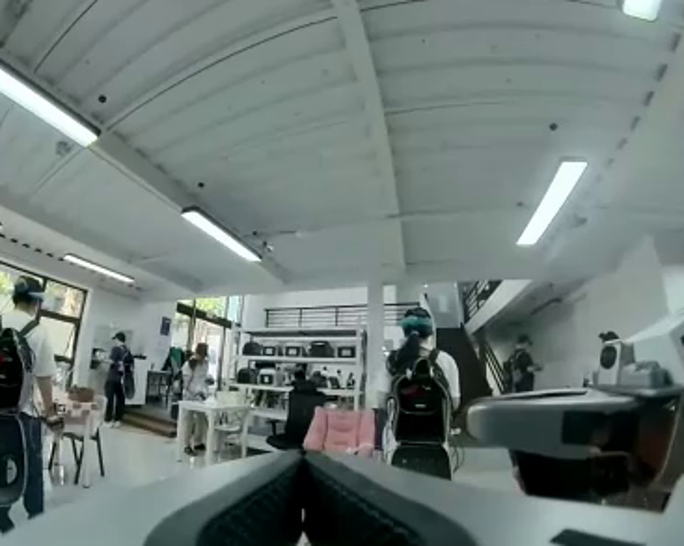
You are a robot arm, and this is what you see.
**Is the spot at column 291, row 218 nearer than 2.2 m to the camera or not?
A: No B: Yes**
A

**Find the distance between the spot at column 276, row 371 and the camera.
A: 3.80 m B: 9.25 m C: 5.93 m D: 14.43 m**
A

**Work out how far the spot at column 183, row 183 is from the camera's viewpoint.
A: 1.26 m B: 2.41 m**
B

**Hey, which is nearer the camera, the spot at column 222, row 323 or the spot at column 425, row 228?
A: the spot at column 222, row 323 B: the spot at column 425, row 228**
B

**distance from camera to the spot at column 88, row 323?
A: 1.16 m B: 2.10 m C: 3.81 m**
C

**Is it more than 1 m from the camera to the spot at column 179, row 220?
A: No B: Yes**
B

